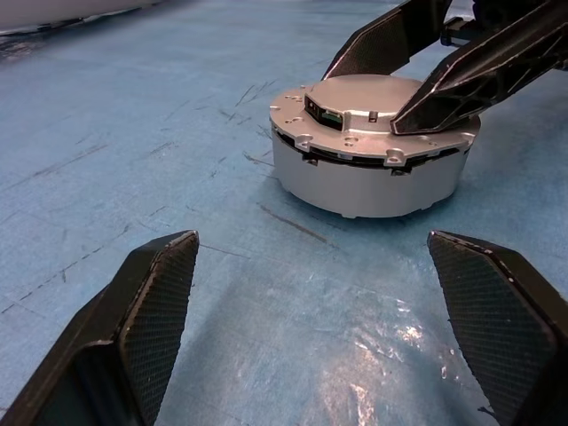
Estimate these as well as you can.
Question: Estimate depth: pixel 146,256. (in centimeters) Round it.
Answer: 8 centimeters.

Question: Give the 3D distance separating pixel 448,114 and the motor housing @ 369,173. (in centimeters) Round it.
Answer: 4 centimeters.

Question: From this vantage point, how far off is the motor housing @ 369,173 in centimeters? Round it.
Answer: 14 centimeters.

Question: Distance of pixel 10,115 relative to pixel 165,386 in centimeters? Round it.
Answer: 30 centimeters.

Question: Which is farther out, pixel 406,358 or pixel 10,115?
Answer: Pixel 10,115.

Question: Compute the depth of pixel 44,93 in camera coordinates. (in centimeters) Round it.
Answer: 31 centimeters.

